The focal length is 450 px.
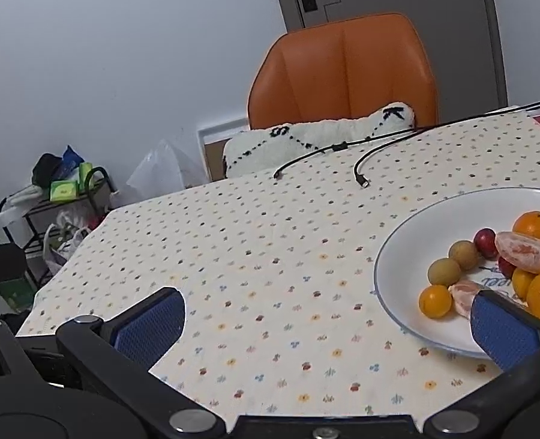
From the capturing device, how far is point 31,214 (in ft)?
6.576

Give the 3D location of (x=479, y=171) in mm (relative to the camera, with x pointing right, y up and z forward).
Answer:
(252, 56, 497)

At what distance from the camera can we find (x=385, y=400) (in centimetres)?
27.8

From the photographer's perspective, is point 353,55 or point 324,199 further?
point 353,55

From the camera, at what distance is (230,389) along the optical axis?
331mm

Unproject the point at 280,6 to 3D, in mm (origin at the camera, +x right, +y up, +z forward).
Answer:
(26, 848, 1656)

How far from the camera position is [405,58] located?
90.1 centimetres

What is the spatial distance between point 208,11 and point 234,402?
1.704 metres

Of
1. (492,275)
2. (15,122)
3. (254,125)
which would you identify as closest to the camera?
(492,275)

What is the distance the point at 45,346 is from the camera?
0.088 metres

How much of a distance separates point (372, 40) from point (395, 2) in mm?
828

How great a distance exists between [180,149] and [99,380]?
1.853m

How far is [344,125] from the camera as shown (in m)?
0.977

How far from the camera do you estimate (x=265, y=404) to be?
30.8 centimetres

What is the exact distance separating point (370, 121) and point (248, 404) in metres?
0.757

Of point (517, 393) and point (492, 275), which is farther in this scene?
point (492, 275)

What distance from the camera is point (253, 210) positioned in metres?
0.592

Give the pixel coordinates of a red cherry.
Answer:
[485, 240]

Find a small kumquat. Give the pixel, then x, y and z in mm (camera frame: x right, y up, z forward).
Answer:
[434,302], at (119, -62, 310)
